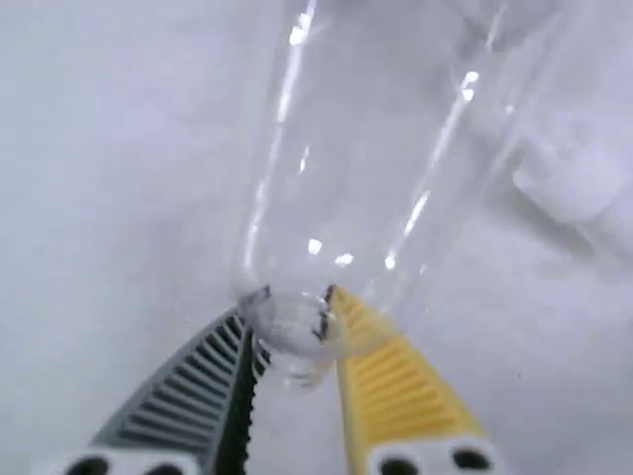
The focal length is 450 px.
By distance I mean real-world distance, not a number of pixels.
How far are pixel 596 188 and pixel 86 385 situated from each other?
21.9cm

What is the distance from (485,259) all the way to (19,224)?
176mm

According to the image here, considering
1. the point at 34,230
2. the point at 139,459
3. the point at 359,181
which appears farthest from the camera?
the point at 34,230

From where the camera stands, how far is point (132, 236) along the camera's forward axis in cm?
17.0

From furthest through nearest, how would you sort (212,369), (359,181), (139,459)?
(359,181)
(212,369)
(139,459)

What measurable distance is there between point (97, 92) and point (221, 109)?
4.3 cm

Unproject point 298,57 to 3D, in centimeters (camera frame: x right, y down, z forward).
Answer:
(-0.5, -5.3, 13.3)

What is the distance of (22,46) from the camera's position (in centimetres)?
14.7

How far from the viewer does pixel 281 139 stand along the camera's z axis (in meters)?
0.144

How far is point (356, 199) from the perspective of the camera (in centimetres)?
14.7

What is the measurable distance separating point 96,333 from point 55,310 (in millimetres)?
20

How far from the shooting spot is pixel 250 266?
0.160 m

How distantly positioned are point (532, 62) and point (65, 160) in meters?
0.155

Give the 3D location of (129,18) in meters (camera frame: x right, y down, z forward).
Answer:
(-0.057, -0.067, 0.137)

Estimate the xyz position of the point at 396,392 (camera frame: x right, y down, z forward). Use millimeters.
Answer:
(17, 32, 94)

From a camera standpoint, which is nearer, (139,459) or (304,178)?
(139,459)

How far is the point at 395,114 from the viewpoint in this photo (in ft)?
0.439

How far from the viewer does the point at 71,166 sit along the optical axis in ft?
0.532

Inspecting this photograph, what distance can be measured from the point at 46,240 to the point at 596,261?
19.8cm

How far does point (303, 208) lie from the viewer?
0.491 ft

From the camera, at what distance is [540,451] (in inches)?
6.88

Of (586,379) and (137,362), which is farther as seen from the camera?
(137,362)
